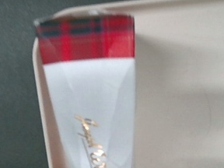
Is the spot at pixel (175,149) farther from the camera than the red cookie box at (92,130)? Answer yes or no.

Yes.

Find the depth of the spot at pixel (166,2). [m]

0.215

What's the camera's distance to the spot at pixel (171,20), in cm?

21.6

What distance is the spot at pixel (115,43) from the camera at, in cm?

13.6

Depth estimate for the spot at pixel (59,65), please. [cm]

13.9

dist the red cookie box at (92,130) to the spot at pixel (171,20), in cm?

11.6

